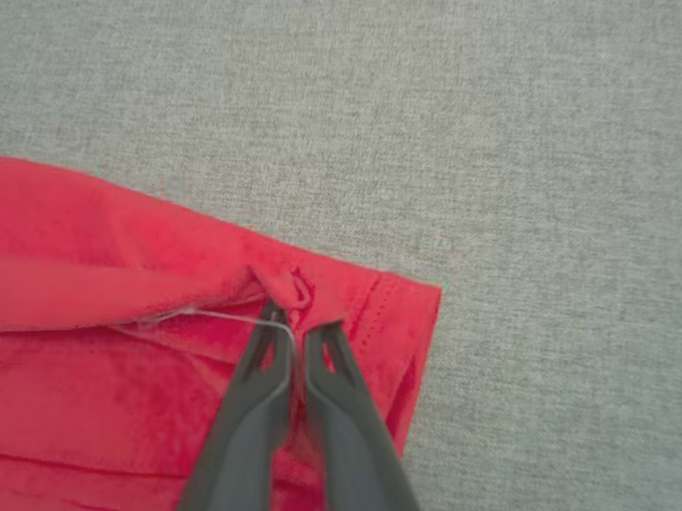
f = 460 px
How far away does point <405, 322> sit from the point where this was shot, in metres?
0.134

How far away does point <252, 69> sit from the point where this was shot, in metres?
0.170

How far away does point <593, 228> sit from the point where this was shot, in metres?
0.149

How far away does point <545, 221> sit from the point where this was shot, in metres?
0.150

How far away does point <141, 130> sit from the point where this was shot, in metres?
0.164

